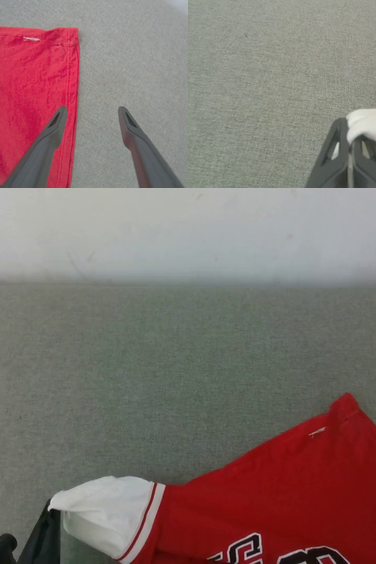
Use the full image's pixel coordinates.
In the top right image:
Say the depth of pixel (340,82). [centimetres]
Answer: The range from the camera to pixel (340,82) is 20 cm.
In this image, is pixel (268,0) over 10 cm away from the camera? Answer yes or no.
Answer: yes
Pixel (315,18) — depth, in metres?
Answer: The distance from the camera to pixel (315,18) is 0.27 m.
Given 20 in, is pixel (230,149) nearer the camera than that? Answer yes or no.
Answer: yes
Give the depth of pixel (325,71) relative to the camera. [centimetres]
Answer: From the viewpoint of this photo, pixel (325,71) is 21 cm away.
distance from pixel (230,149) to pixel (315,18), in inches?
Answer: The 3D distance between pixel (230,149) and pixel (315,18) comes to 6 in.
